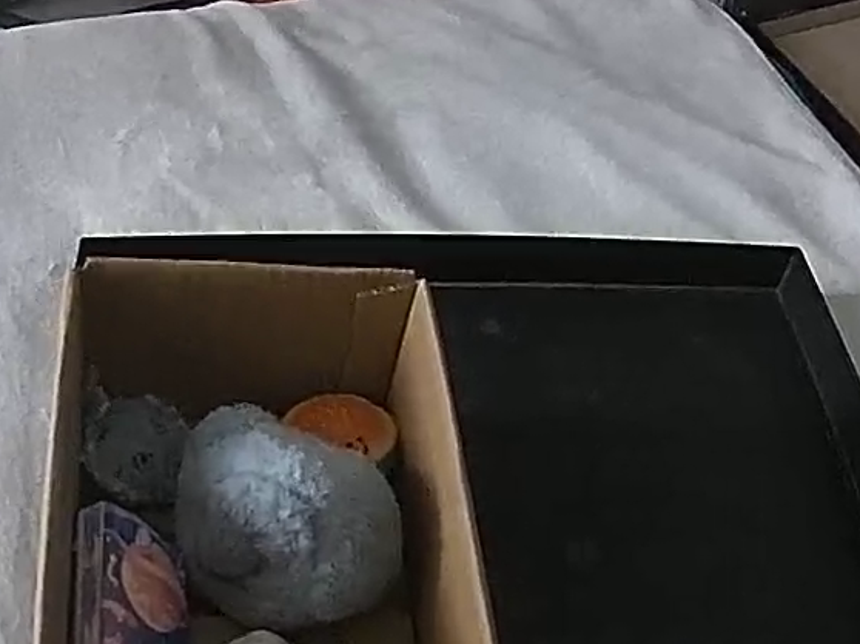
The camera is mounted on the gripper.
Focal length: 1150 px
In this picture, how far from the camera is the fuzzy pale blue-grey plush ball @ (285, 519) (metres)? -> 0.394 metres
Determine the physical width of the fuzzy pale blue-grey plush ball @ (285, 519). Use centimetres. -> 8.2 centimetres
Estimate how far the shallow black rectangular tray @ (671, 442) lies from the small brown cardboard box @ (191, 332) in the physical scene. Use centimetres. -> 23.3 centimetres
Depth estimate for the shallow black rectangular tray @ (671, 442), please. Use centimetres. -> 52.6 centimetres
